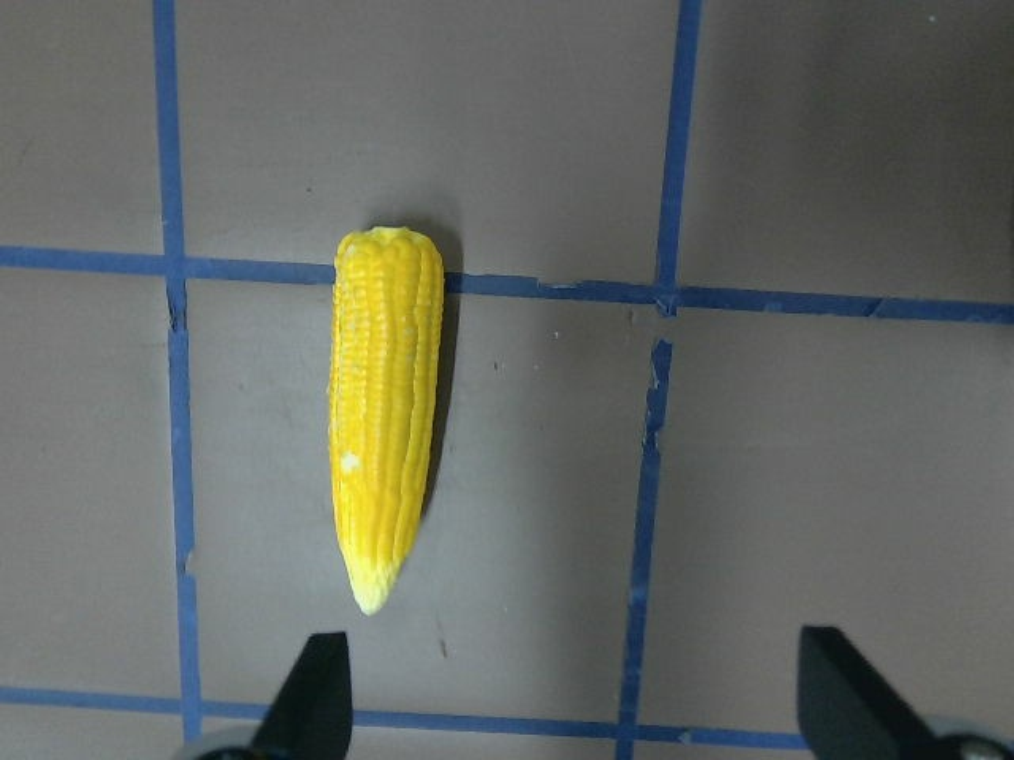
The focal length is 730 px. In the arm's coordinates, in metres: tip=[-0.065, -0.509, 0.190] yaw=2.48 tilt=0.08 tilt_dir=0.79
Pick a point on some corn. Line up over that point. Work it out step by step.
Corn: at (388, 268)
Spot straight below the gripper: (541, 425)
Gap right in the picture: about -0.066 m
Gap up in the picture: about 0.077 m
Picture right, in the arm's axes = (cos(yaw), sin(yaw)) = (cos(2.48), sin(2.48)) = (-0.789, 0.614)
Picture up, in the arm's axes = (-sin(yaw), cos(yaw)) = (-0.614, -0.789)
Move = gap right * picture right + gap up * picture up = -0.066 * (-0.789, 0.614) + 0.077 * (-0.614, -0.789) = (0.005, -0.101) m
Target = tip + move = (-0.065, -0.509) + (0.005, -0.101) = (-0.060, -0.610) m
Distance to move = sqrt(0.005^2 + (-0.101)^2) = 0.101 m
Lined up before the move (within 0.02 m)? 0.101 >= 0.02, so no
